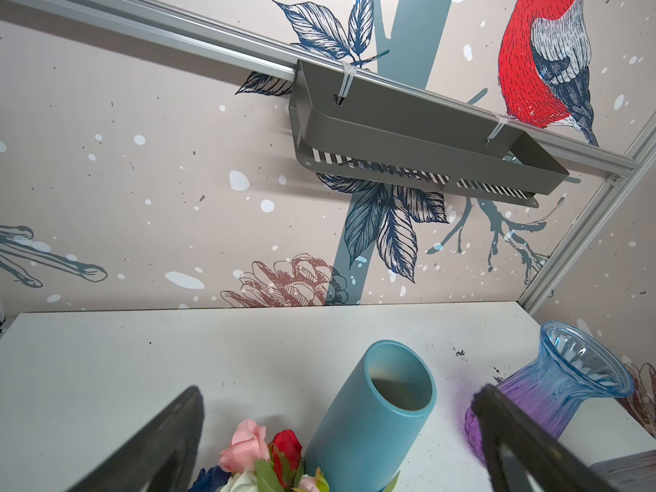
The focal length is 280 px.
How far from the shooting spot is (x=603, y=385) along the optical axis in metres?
0.332

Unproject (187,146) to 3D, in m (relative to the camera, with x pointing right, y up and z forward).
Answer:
(-0.202, 0.134, 0.403)

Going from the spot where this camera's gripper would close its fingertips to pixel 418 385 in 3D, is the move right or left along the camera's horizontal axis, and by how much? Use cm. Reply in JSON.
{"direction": "right", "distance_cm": 8.6}

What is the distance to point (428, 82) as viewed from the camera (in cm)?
44.3

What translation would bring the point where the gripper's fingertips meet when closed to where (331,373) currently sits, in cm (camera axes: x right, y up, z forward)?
(0.5, -15.9, 39.2)

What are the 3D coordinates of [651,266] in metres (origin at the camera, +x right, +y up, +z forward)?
(0.721, -0.043, 0.588)

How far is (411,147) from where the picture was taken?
0.993 ft

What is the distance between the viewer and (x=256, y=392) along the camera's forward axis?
43.2 cm

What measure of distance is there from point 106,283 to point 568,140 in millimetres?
879

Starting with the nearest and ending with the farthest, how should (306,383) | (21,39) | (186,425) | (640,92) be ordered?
(186,425), (21,39), (306,383), (640,92)

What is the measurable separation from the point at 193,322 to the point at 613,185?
3.215 feet

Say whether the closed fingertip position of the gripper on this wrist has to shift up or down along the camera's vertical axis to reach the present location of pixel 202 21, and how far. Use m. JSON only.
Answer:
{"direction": "up", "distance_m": 0.281}

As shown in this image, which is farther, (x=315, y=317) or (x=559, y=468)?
(x=315, y=317)

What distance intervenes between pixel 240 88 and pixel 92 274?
36.7 centimetres

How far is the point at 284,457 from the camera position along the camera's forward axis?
0.328m

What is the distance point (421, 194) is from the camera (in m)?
0.559

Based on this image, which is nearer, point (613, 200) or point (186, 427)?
point (186, 427)

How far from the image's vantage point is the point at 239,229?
493 millimetres

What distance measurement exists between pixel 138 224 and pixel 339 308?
39.8 cm

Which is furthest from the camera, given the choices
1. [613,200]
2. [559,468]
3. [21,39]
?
[613,200]

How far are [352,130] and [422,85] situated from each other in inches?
9.91

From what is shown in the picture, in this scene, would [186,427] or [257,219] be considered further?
[257,219]

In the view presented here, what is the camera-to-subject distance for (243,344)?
1.623 ft

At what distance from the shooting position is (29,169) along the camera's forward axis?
36.7cm

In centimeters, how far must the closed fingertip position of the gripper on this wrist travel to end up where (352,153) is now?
24.6

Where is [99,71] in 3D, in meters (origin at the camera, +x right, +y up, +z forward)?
(-0.271, 0.193, 0.334)

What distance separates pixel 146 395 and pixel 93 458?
7.4cm
